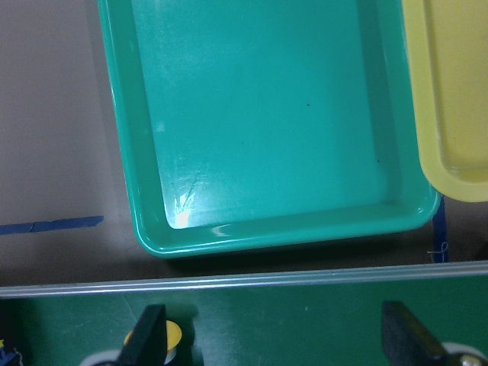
The Euclidean distance from the gripper fingertips to the green tray near (264, 112) is one hundred eighty-eight millimetres.
